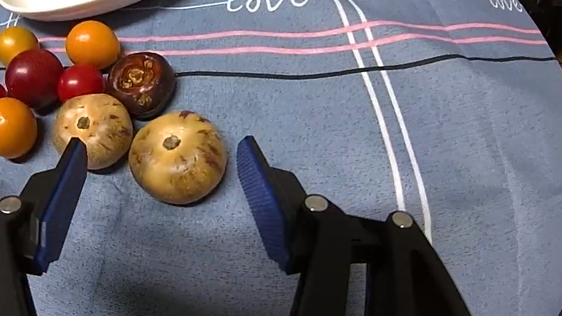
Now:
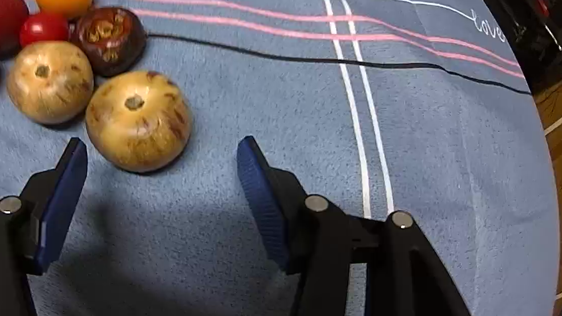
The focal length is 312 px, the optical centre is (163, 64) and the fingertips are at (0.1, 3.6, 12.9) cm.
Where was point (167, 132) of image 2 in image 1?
[204, 166]
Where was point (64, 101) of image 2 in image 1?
[107, 148]
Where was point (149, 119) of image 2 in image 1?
[186, 156]
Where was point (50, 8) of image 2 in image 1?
[82, 60]
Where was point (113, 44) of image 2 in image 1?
[146, 89]
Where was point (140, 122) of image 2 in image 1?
[179, 159]
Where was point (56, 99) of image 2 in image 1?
[99, 147]
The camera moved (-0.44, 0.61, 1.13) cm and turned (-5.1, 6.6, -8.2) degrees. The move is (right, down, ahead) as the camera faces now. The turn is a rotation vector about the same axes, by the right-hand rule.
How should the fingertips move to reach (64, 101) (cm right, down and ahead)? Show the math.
In image 1: (107, 148)
Lens distortion: small
Without the rotation = (107, 148) rotated by (5.1, -6.6, 8.2) degrees = (61, 109)
Parallax in y = 109 − 101 = 8 px, too small to triangulate
Estimated depth ≈ 13.8 cm
Right of the camera ≈ -4.6 cm
Down from the camera ≈ 1.7 cm
From the fingertips = (right, down, depth) − fingertips = (-4.6, 1.7, 13.8) − (0.1, 3.6, 12.9) = (-4.7, -1.9, 0.9) cm
Would the fingertips close on that exact spot? maybe
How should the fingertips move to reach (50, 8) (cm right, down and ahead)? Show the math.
In image 1: (82, 60)
Lens distortion: too large to triangulate
Estimated depth ≈ 18.9 cm
Right of the camera ≈ -7.3 cm
Down from the camera ≈ -3.6 cm
From the fingertips = (right, down, depth) − fingertips = (-7.3, -3.6, 18.9) − (0.1, 3.6, 12.9) = (-7.4, -7.2, 6.0) cm
Would the fingertips close on that exact spot? no
